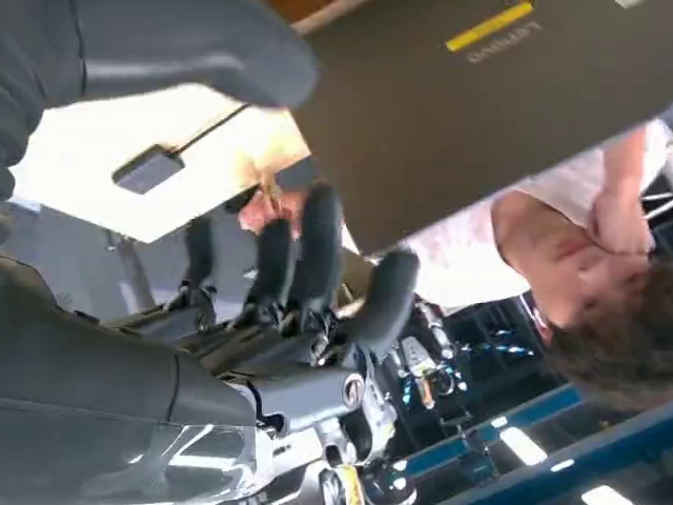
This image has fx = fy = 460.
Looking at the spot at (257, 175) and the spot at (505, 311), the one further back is the spot at (505, 311).
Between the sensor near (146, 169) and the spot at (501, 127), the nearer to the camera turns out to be the spot at (501, 127).
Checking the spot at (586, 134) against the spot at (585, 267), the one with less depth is the spot at (586, 134).
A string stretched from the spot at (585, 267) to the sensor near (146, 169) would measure 22.7 in.
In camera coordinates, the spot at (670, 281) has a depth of 22.7 in.
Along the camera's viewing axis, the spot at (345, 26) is 16.9 in out.
